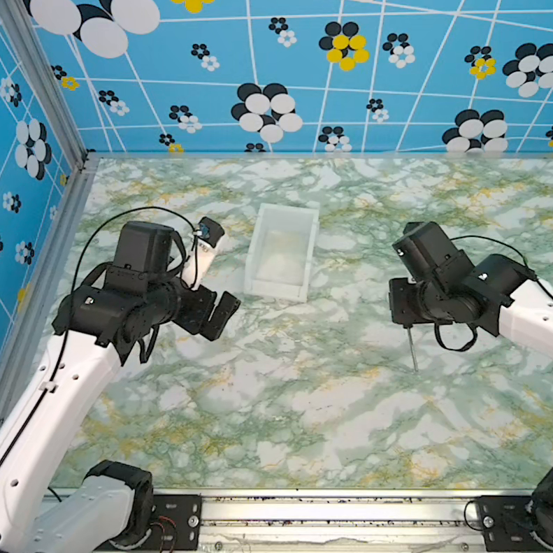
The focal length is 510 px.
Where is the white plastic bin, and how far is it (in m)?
(285, 234), 1.078 m
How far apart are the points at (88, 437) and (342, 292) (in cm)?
50.1
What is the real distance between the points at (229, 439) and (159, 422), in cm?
12.0
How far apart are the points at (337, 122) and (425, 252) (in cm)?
62.0
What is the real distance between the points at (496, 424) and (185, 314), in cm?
54.3
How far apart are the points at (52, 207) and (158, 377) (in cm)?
50.9
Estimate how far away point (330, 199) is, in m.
1.142
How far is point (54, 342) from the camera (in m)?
0.501
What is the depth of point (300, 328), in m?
0.952
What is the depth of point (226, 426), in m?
0.840
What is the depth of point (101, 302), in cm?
53.4
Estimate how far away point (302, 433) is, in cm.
83.6
